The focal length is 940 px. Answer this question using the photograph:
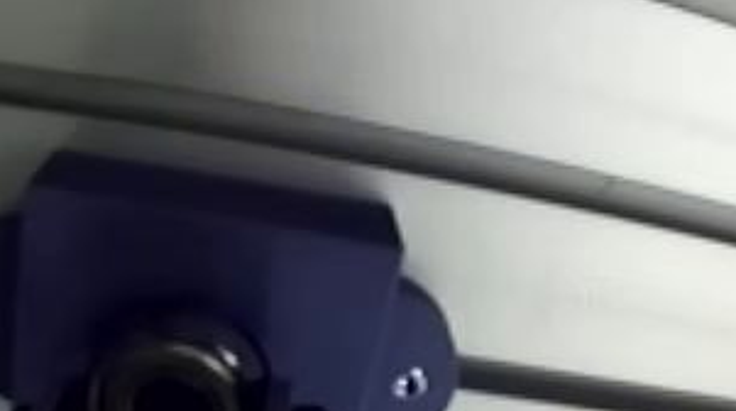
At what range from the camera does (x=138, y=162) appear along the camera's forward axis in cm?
19.5

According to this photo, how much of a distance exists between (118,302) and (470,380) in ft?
0.293

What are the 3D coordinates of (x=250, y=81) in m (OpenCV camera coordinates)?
(-0.024, -0.026, 0.193)

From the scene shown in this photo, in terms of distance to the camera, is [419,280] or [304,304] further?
[419,280]

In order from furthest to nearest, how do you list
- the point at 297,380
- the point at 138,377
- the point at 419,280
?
the point at 419,280, the point at 297,380, the point at 138,377

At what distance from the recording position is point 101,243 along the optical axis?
17.8 centimetres

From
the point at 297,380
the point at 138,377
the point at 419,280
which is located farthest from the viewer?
the point at 419,280

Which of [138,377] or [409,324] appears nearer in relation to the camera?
[138,377]

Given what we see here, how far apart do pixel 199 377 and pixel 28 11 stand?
85 mm

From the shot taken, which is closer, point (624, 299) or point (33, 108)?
point (33, 108)

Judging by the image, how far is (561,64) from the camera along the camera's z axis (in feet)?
0.646

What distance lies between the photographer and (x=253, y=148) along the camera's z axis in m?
0.199

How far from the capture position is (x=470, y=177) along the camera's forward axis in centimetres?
20.9

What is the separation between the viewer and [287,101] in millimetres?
195

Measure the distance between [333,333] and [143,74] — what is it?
0.219 ft

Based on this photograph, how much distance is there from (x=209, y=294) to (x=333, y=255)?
0.026 meters

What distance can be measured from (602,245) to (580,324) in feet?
0.067

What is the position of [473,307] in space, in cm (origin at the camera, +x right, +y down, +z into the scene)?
(2.4, 2.3, 21.4)

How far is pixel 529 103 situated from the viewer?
199 mm

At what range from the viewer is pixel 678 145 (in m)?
0.204

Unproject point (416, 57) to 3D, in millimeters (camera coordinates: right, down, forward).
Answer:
(10, -31, 194)

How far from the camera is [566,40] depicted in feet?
0.640

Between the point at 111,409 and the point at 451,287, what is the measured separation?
82 millimetres
